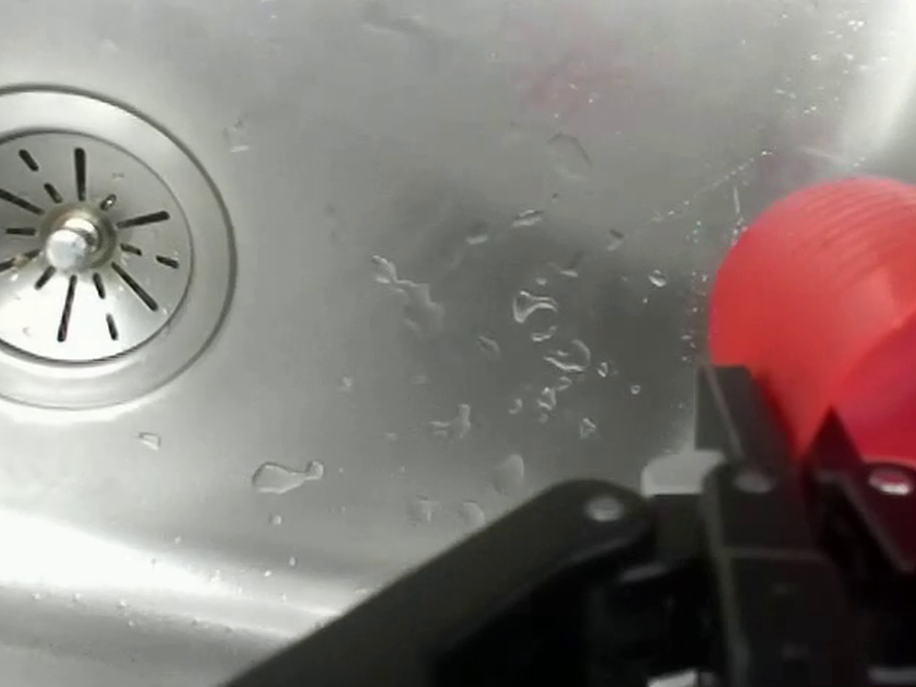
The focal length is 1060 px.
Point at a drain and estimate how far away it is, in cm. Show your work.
Location: (54, 234)
Edge pixels: (54, 91), (54, 404)
Size in pixels = 404 - 91 = 313 px
Actual size ≈ 11.5 cm
Depth = focal length * actual size / size in pixels = 1060 * 11.5 / 313 = 38.9 cm
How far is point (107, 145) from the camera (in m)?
0.36
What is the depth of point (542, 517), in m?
0.12
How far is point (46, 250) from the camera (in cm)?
37.3
